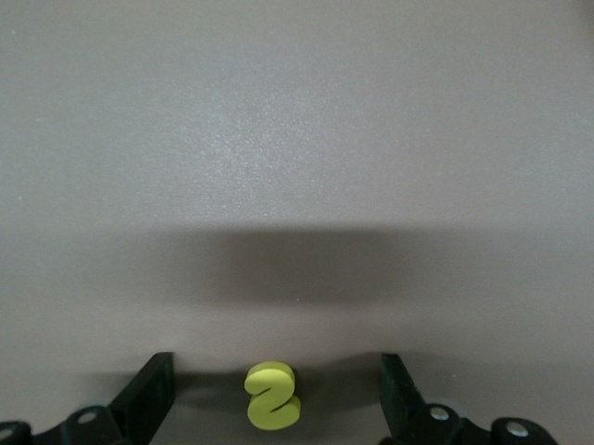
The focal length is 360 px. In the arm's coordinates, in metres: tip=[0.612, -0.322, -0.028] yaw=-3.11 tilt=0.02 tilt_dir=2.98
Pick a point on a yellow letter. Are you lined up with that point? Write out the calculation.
Yellow letter: at (275, 408)
Going straight down, the gripper lands at: (277, 362)
Error right in the picture ≈ 0.001 m
Error up in the picture ≈ -0.006 m
Picture right, in the arm's axes = (cos(yaw), sin(yaw)) = (cos(-3.11), sin(-3.11)) = (-1.000, -0.032)
Picture up, in the arm's axes = (-sin(yaw), cos(yaw)) = (0.032, -1.000)
Move = error right × picture right + error up × picture up = 0.001 × (-1.000, -0.032) + (-0.006) × (0.032, -1.000) = (-0.001, 0.006) m
Target = tip + move = (0.612, -0.322) + (-0.001, 0.006) = (0.611, -0.316) m
Distance to move = √((-0.001)² + 0.006²) = 0.006 m
Lined up (within 0.02 m)? 0.006 < 0.02, so yes
